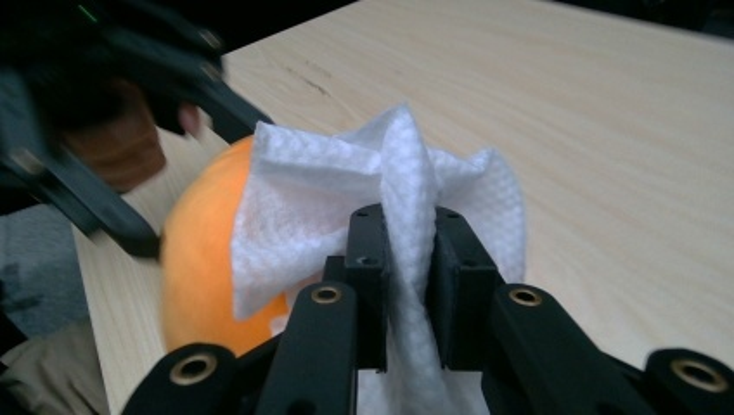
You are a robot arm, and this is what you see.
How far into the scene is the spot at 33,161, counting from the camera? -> 120 mm
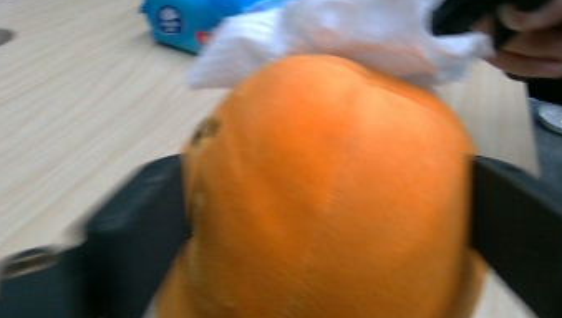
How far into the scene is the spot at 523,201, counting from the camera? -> 70 mm
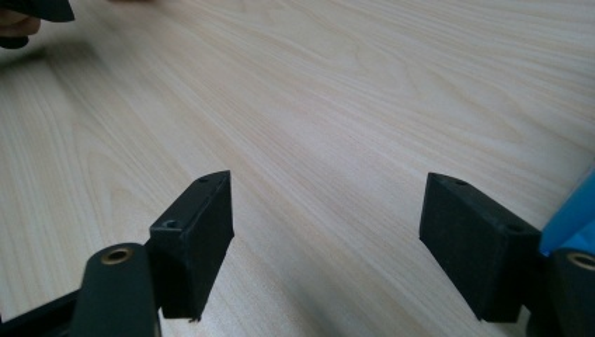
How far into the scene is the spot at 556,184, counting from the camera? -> 135 mm
